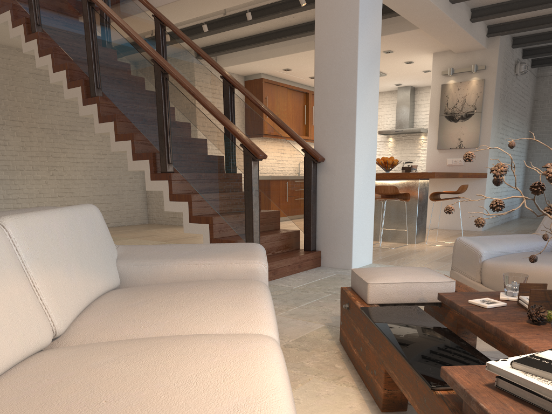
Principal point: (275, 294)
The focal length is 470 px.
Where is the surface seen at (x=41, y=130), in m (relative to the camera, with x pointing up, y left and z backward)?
(2.69, 3.84, -7.69)

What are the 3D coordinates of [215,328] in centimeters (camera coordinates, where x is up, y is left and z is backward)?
(-11, 19, -147)

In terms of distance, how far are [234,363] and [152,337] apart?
0.39m

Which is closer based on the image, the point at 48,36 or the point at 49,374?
the point at 49,374

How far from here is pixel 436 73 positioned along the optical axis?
7.61m

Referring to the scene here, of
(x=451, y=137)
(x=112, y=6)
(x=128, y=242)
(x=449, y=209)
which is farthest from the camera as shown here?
(x=451, y=137)

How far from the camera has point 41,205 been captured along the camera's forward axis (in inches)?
309

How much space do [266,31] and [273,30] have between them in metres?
0.13

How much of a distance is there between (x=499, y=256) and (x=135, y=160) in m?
3.44

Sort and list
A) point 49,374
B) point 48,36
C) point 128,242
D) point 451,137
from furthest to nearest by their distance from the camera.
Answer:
1. point 451,137
2. point 128,242
3. point 48,36
4. point 49,374

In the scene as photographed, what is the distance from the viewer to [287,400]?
954 mm

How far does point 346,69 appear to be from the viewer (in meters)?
4.15

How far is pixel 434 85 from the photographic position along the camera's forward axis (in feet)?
25.2

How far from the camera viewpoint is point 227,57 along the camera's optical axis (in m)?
8.34

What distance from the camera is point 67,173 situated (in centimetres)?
814

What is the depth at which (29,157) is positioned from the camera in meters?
7.61

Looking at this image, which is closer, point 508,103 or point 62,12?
point 62,12

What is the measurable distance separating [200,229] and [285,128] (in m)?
1.31

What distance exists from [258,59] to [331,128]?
14.6 feet

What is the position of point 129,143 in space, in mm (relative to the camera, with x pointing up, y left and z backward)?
(1470, 1420, -4559)

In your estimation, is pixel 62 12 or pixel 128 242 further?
pixel 128 242

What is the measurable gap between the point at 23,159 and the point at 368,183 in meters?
5.87

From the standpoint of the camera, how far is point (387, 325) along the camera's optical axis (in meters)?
1.76
